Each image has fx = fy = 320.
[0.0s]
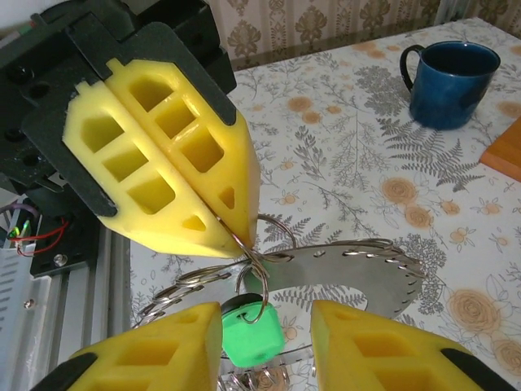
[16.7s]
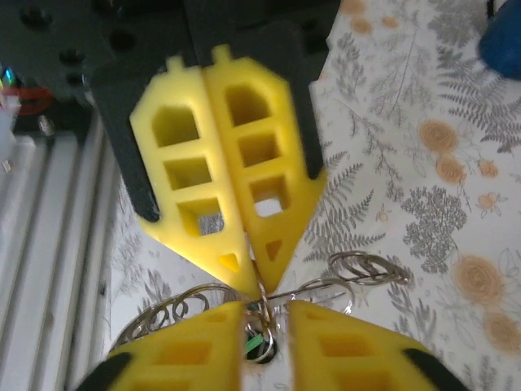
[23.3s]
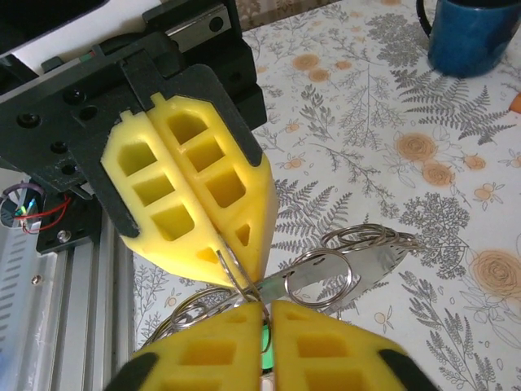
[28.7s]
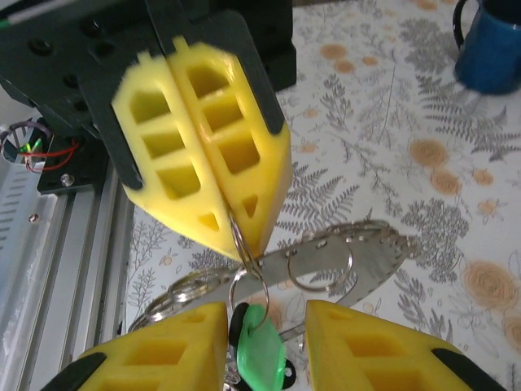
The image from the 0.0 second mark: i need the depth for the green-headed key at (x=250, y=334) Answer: 4.6 inches.
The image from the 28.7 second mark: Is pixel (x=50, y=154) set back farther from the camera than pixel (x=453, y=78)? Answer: No.
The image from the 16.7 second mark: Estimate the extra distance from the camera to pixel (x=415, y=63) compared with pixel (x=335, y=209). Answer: 3.3 inches.
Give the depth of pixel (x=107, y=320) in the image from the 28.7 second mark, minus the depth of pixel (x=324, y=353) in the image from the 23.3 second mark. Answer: 7.8 inches.
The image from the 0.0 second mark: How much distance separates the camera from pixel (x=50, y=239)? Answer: 14.5 inches.
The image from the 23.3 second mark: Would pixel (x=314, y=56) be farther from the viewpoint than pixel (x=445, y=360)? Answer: Yes.
